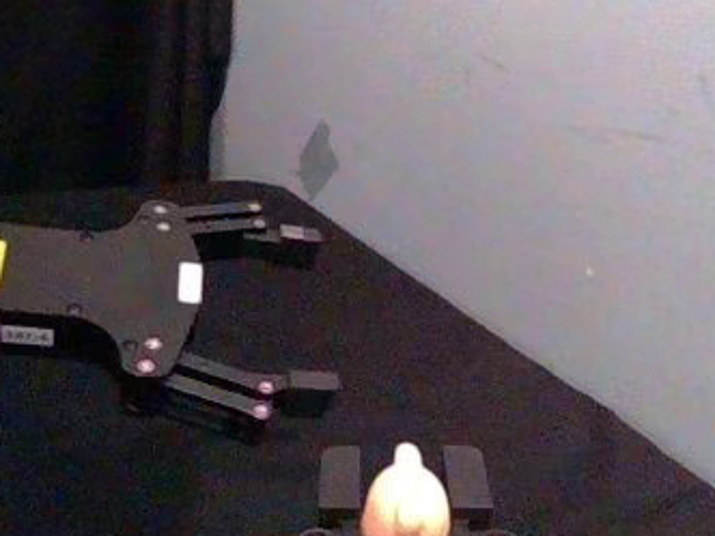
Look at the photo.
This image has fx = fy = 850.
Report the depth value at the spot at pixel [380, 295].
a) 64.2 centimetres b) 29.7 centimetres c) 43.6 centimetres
a
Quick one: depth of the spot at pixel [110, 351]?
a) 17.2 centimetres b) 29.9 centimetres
b
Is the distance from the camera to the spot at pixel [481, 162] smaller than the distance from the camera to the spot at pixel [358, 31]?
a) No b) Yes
b
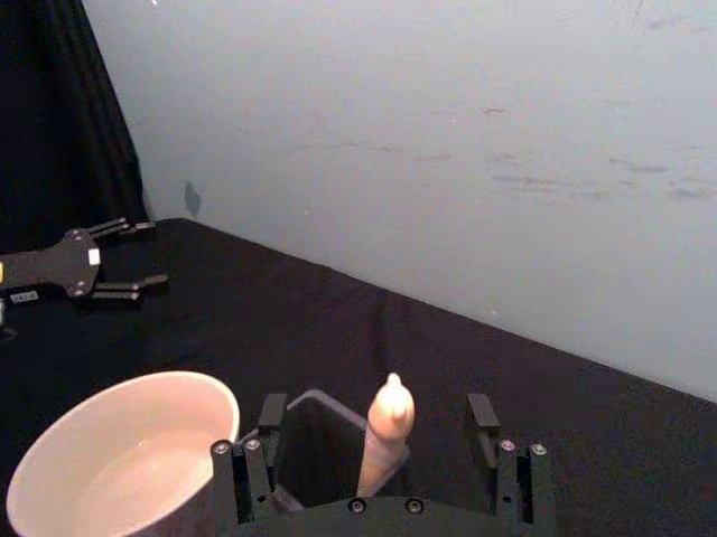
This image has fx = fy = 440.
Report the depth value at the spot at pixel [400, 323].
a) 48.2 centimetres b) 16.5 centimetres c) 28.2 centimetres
a
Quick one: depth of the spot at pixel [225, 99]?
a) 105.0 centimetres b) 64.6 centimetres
b
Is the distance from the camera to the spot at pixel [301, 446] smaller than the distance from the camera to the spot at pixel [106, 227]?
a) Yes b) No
a
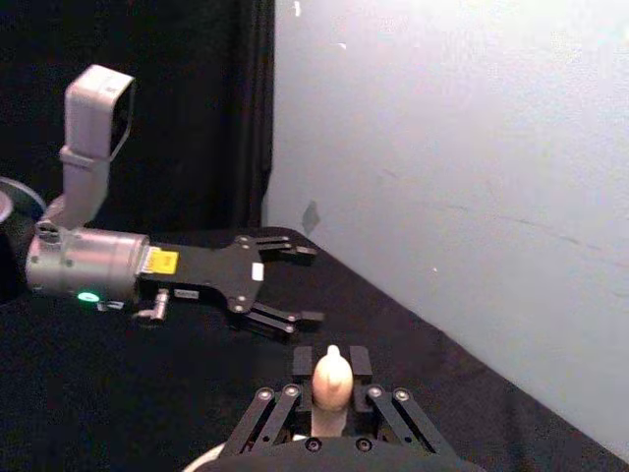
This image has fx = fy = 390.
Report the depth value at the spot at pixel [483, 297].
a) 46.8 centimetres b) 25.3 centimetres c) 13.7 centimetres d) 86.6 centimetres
a
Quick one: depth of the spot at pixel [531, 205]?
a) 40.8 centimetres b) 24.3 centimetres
a
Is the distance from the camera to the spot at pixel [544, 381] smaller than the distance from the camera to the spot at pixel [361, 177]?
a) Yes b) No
a
